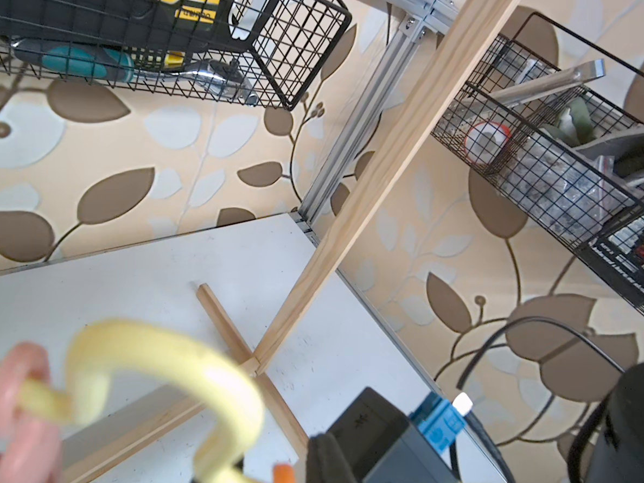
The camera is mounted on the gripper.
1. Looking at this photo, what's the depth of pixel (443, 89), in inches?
About 9.9 in from the camera.
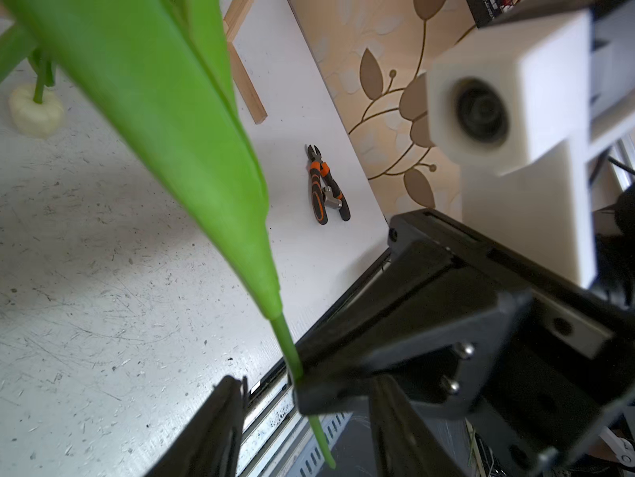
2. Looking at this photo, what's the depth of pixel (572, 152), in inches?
About 2.9 in from the camera.
